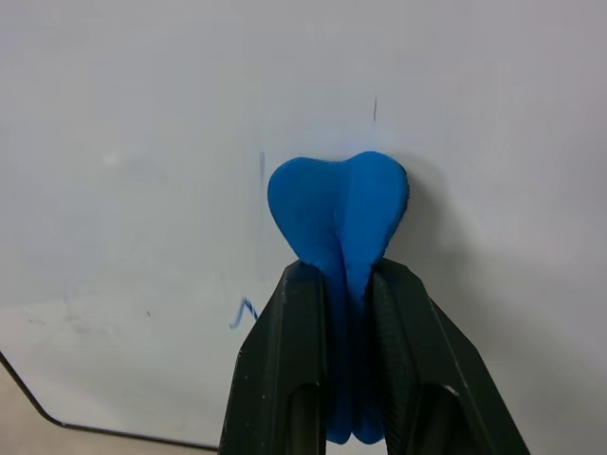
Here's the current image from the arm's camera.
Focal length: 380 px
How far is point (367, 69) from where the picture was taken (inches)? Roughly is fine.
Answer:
3 in
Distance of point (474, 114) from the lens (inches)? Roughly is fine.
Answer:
3 in
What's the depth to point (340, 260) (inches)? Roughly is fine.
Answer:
3 in
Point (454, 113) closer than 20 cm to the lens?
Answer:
yes
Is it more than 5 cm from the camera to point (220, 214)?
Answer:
yes
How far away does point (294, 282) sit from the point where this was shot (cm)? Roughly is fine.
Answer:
8 cm
